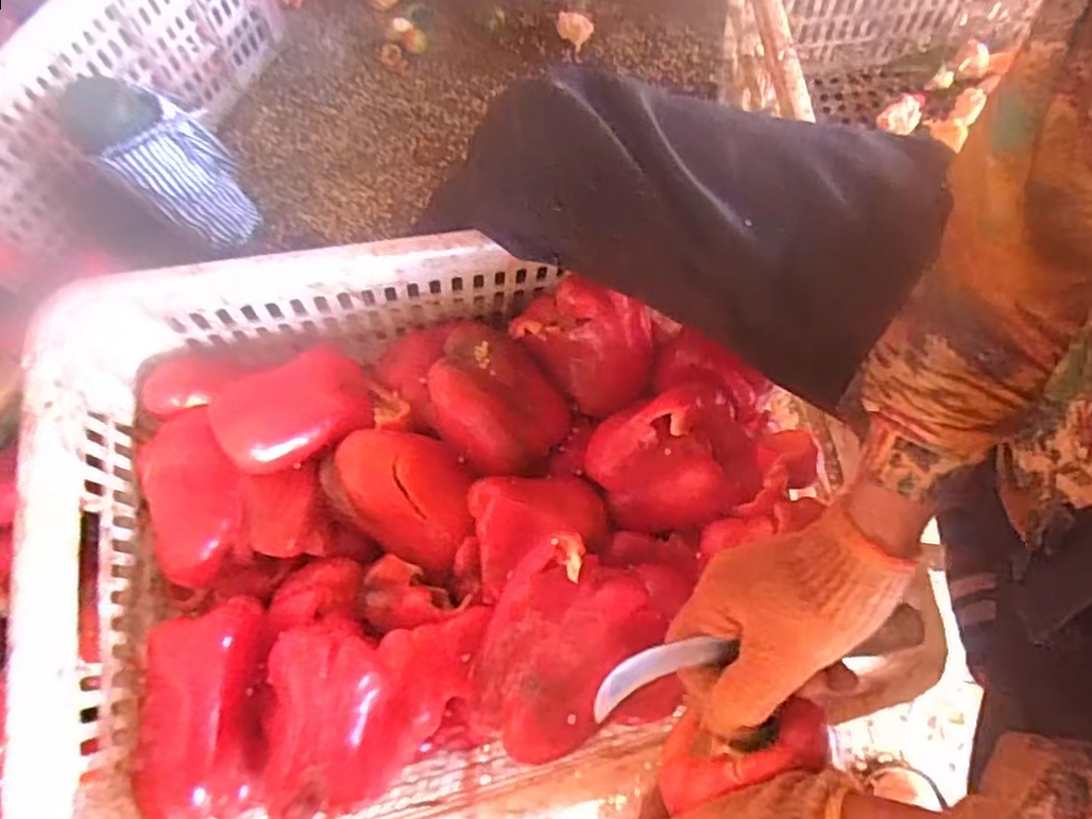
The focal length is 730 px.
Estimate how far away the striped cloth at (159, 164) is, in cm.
79.7
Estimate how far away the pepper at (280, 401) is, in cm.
52.9
